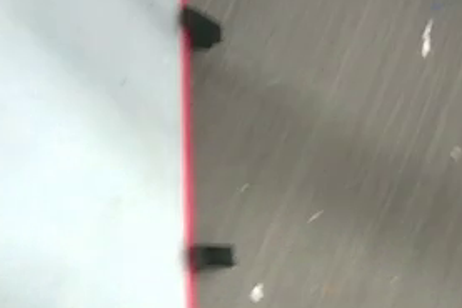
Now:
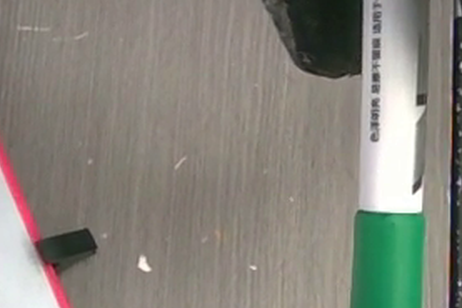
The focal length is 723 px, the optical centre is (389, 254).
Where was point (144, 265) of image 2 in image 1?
[256, 294]
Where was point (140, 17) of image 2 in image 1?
[325, 83]
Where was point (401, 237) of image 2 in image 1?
moved
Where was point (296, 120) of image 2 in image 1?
[417, 215]
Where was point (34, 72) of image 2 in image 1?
[226, 96]
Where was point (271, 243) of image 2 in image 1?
out of view
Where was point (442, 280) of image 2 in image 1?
out of view
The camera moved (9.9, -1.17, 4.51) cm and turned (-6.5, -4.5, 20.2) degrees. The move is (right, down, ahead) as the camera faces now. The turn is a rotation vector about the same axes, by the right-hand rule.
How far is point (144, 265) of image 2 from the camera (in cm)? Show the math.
Same point in image 1: (256, 294)
Lens distortion: small
Without the rotation = (256, 294) rotated by (6.5, 4.5, -20.2) degrees = (321, 247)
Parallax in x = 321 - 144 = 177 px
Pixels from centre = 321 - 389 = -68 px
Depth = (focal length · move right - pixels from centre · move ahead) / parallax = (723 · 9.9 - (-68) · 4.51) / 177 = (7157.7 - (-306.68)) / 177 = 7464.38 / 177 = 42.2 cm
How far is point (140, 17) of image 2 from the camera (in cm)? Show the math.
Same point in image 1: (325, 83)
Lens distortion: small
Without the rotation = (325, 83) rotated by (6.5, 4.5, -20.2) degrees = (309, 21)
Parallax in x = 309 - 140 = 169 px
Pixels from centre = 309 - 389 = -80 px
Depth = (focal length · move right - pixels from centre · move ahead) / parallax = (723 · 9.9 - (-80) · 4.51) / 169 = (7157.7 - (-360.8)) / 169 = 7518.5 / 169 = 44.5 cm
